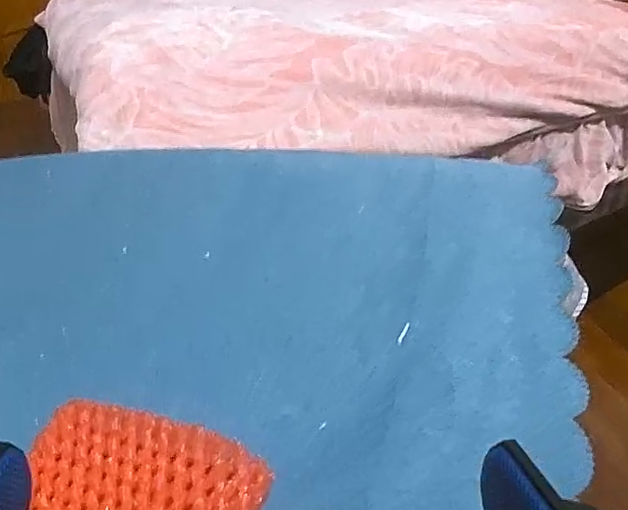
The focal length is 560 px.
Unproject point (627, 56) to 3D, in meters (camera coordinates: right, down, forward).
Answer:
(0.536, -0.342, 0.788)

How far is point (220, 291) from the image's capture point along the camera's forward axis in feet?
0.935

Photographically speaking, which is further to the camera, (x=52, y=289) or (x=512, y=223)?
(x=512, y=223)

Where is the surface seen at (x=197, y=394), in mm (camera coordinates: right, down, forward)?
(-49, 59, 225)

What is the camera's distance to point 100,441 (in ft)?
0.610

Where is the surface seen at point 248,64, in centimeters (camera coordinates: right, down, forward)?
(-7.2, -22.0, 60.9)

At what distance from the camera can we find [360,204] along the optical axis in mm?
353

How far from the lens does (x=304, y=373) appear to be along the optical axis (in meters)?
0.234

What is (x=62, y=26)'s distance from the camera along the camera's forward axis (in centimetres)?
97.8

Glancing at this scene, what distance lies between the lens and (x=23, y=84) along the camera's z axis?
5.387ft

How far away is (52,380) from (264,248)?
0.454 ft

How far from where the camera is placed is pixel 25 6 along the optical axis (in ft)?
8.052

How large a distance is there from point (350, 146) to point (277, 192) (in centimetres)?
23.1

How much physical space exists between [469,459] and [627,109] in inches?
32.93

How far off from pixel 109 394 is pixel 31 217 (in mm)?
207

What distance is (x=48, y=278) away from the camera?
12.00 inches

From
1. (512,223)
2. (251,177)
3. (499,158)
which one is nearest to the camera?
(512,223)

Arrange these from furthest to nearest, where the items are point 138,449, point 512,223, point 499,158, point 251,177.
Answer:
point 499,158 > point 251,177 > point 512,223 > point 138,449

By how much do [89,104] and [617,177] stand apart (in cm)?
83.1

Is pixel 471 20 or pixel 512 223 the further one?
pixel 471 20

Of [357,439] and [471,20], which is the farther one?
[471,20]

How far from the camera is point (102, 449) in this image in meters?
0.183

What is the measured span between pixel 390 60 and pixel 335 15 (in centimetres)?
16.6
